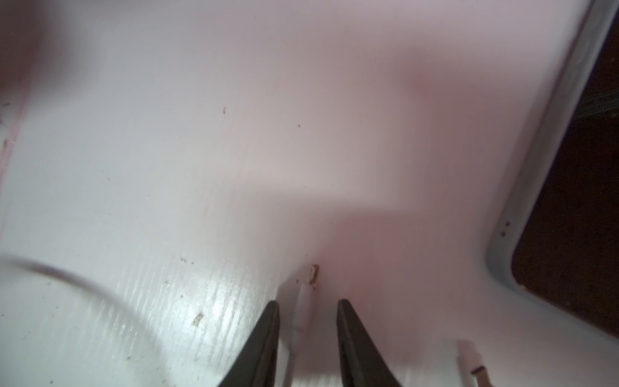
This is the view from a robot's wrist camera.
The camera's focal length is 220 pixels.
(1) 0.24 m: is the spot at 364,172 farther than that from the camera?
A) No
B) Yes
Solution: A)
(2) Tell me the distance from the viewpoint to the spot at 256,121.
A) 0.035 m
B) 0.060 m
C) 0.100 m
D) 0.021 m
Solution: C)
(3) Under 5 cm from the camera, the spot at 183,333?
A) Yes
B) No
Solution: B)
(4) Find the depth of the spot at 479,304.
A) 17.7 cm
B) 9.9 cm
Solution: B)
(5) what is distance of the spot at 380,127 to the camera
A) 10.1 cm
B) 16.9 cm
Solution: A)
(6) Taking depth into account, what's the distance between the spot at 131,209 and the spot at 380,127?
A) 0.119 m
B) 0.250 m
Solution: A)
